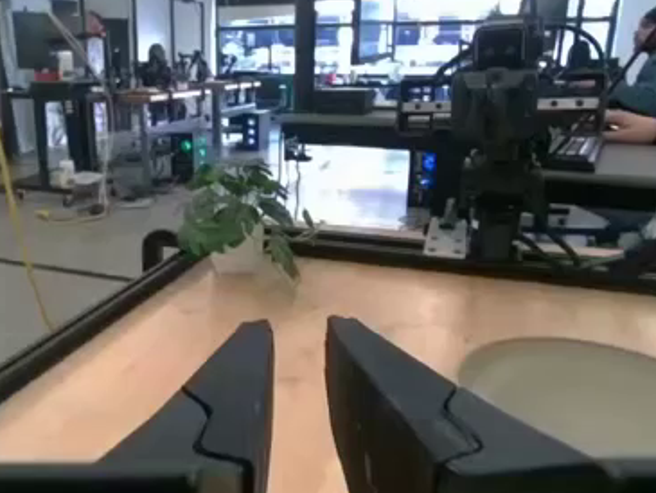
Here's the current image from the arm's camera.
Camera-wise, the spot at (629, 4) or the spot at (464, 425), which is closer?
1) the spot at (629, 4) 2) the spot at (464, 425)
2
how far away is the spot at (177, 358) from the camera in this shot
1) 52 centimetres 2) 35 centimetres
1
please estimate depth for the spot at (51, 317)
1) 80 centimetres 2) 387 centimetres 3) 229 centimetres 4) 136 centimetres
3
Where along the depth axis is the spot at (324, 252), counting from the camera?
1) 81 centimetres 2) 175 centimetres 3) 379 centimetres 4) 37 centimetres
1
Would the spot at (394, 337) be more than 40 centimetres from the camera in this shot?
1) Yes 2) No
1
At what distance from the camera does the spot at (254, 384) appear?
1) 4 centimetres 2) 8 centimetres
2
